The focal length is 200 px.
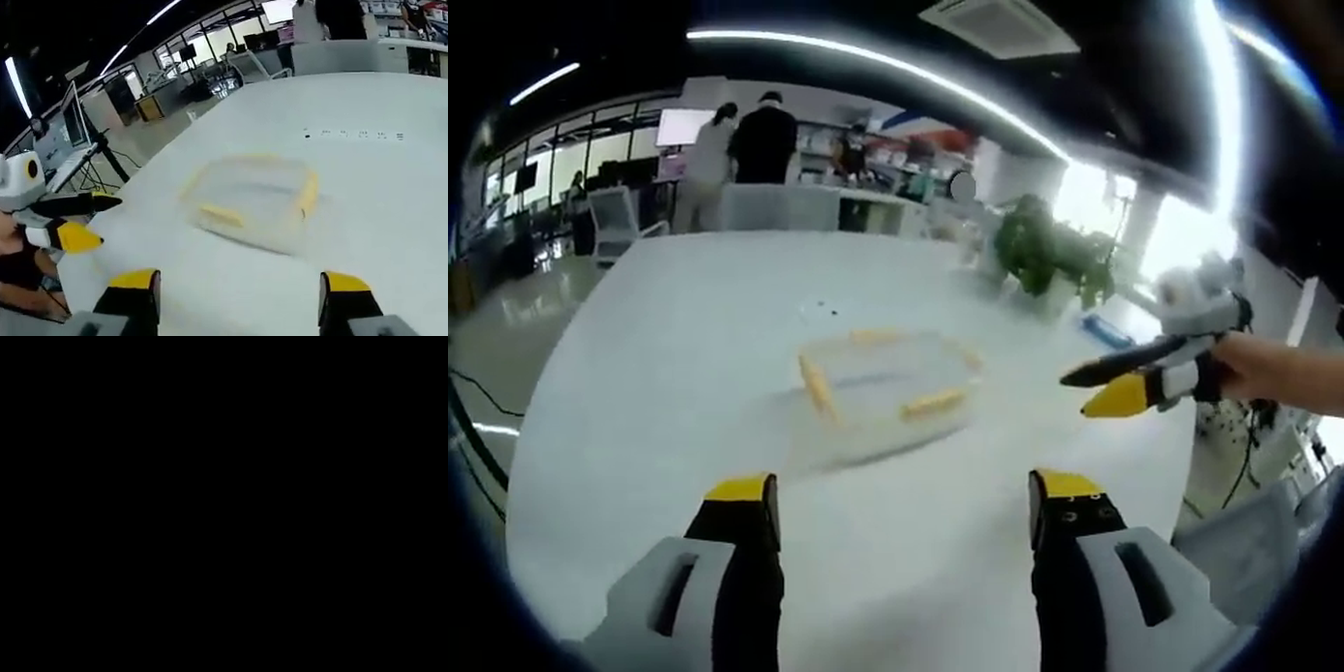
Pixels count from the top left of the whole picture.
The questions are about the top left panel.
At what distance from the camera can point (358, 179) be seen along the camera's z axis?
27.2 cm

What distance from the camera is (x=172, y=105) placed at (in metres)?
4.43

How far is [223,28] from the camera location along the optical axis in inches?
166.97

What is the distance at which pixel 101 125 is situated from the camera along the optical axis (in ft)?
16.52

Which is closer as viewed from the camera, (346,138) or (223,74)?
(346,138)

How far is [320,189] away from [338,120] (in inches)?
9.56

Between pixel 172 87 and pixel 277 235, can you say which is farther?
pixel 172 87

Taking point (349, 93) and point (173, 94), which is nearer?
point (349, 93)

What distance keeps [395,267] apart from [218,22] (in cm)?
557.3

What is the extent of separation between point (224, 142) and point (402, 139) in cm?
44.1

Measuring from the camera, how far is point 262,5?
76.47 inches

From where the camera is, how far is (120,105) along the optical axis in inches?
200.25

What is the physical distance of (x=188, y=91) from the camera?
14.889 feet

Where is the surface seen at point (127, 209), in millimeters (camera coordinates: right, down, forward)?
(-246, 103, 468)

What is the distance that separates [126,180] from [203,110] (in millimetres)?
2939

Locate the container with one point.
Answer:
(250, 200)

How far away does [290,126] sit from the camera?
1.618ft

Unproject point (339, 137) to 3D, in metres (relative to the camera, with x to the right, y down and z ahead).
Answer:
(0.244, -0.067, 0.378)
